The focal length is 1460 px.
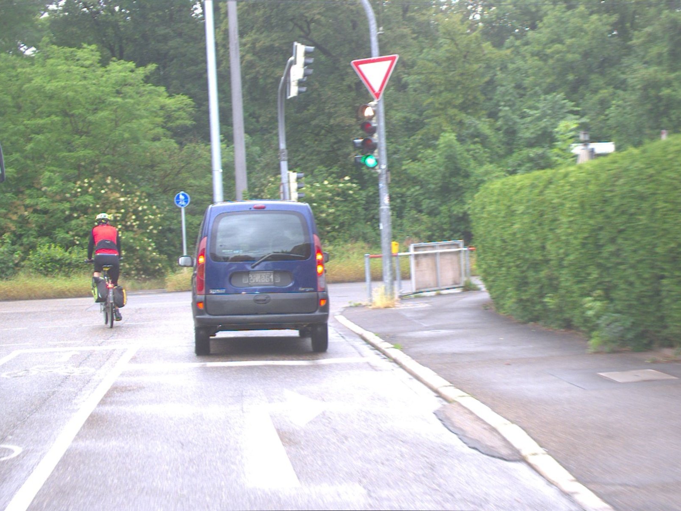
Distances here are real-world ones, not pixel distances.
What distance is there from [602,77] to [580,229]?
42292 mm

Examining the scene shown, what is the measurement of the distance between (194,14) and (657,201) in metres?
67.0

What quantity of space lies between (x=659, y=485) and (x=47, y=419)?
551 centimetres

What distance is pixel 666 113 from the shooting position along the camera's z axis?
158 feet

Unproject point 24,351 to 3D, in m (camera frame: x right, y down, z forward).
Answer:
(-4.04, 1.22, 18.66)

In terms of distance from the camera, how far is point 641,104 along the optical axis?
50692mm

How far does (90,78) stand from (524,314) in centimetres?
2908

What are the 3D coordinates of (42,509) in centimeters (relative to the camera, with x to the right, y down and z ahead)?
(-165, 139, 806)

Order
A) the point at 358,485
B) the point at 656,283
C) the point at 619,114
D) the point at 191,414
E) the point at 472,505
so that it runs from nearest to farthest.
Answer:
1. the point at 472,505
2. the point at 358,485
3. the point at 191,414
4. the point at 656,283
5. the point at 619,114

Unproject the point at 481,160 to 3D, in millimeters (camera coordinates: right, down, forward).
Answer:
(4600, -3076, 47649)

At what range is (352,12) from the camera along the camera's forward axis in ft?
162

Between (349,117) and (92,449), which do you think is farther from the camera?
(349,117)

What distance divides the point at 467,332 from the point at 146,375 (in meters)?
5.29

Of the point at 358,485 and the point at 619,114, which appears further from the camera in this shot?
the point at 619,114

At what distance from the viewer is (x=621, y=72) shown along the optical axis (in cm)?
5618

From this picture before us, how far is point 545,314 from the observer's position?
19094 mm

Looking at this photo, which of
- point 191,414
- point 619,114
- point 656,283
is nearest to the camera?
point 191,414

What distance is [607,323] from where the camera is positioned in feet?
51.0

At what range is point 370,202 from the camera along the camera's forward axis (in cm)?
4962

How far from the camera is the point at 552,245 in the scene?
57.2 feet

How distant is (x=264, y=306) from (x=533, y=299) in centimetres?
428

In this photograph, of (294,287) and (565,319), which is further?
(565,319)

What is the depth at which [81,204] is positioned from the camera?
45364mm
